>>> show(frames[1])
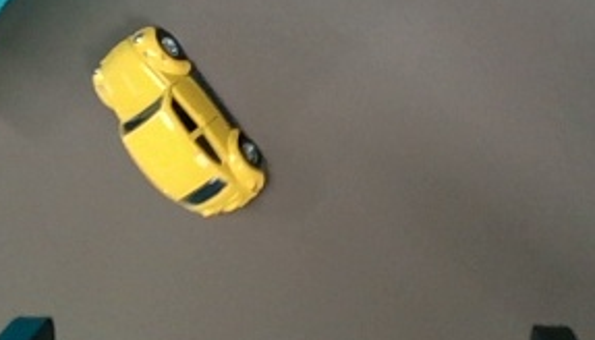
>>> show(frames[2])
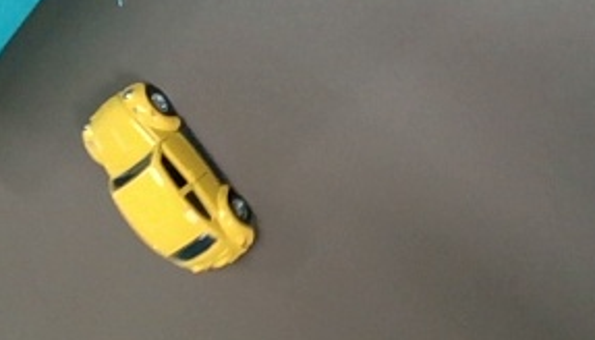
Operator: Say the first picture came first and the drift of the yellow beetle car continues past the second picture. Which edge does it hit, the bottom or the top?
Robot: the bottom
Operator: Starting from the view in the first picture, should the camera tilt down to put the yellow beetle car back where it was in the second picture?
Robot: no
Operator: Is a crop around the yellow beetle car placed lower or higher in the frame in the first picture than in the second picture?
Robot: higher
